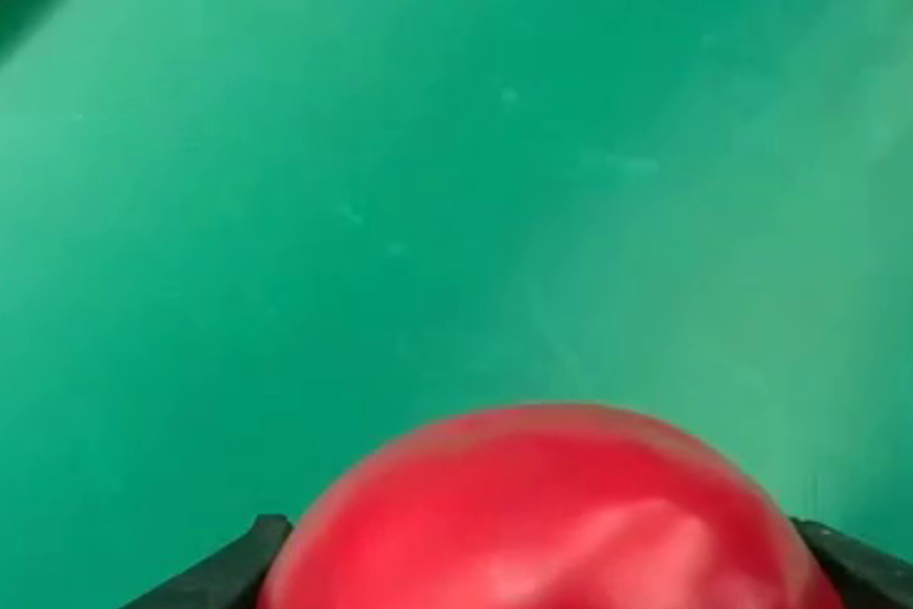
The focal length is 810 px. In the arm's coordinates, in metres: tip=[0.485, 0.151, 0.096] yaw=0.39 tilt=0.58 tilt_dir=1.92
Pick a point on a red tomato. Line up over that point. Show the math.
Red tomato: pixel (547, 540)
Where the gripper would land: (543, 554)
Offset right in the image ≈ -0.004 m
Offset up in the image ≈ -0.001 m
Image right, in the arm's axes = (cos(yaw), sin(yaw)) = (cos(0.39), sin(0.39)) = (0.925, 0.380)
Image up, in the arm's axes = (-sin(yaw), cos(yaw)) = (-0.380, 0.925)
Move = offset right * image right + offset up * image up = -0.004 * (0.925, 0.380) + (-0.001) * (-0.380, 0.925) = (-0.003, -0.002) m
New position = tip + move = (0.485, 0.151) + (-0.003, -0.002) = (0.482, 0.149) m
Length of the move = sqrt((-0.003)^2 + (-0.002)^2) = 0.004 m
Lined up to begin with (within 0.02 m)? 0.004 < 0.02, so yes
